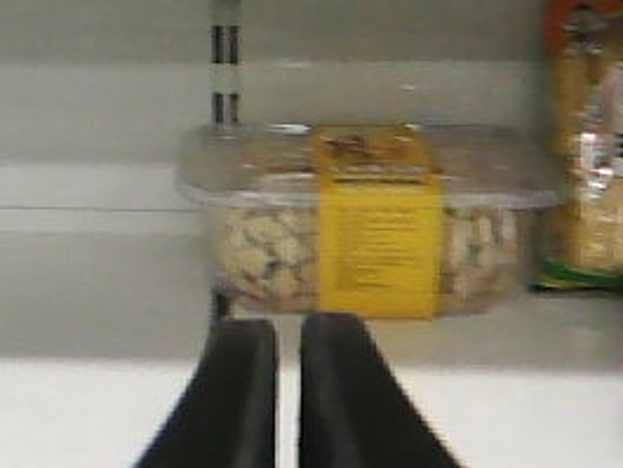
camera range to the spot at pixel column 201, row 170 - 73.1 cm
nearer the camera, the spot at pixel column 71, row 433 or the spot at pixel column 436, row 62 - The spot at pixel column 71, row 433
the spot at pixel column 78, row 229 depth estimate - 85.7 cm
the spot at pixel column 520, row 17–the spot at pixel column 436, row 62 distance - 6.7 cm
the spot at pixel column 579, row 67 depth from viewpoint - 77.1 cm
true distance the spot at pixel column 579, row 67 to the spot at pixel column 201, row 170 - 26.1 cm
